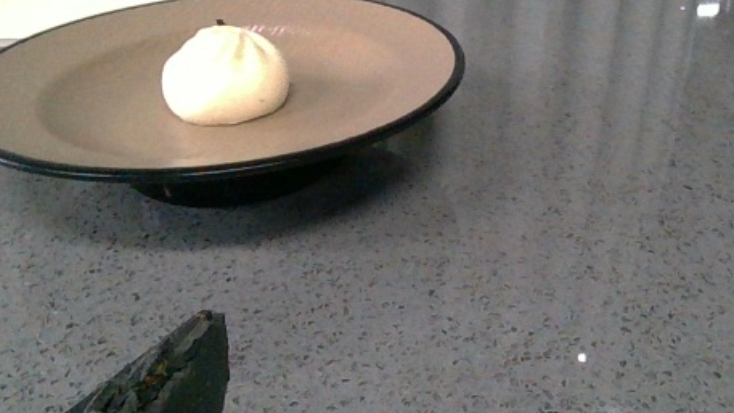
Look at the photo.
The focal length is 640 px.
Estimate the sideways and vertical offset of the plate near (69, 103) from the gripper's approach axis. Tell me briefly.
It's 0.176 m to the left and 0.047 m down.
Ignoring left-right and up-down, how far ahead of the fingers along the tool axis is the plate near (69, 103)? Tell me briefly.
About 0.206 m, forward only.
